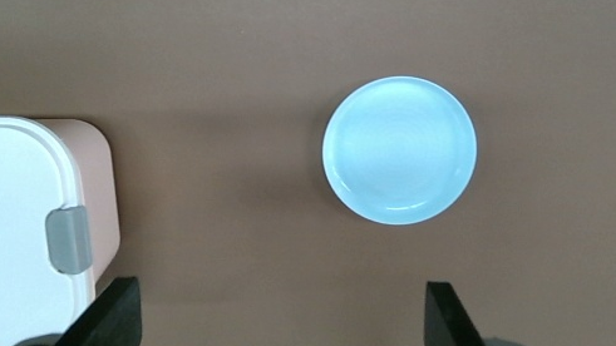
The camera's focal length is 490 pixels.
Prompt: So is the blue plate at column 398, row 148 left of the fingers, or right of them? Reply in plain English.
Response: Right, no doubt.

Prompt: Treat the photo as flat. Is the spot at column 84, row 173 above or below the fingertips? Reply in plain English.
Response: The spot at column 84, row 173 appears above the fingertips in the photo.

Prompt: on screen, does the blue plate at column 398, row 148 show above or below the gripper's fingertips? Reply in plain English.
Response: The blue plate at column 398, row 148 appears above the gripper's fingertips in the frame.

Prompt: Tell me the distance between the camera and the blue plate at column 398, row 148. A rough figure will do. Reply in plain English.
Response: Maybe 60 cm.

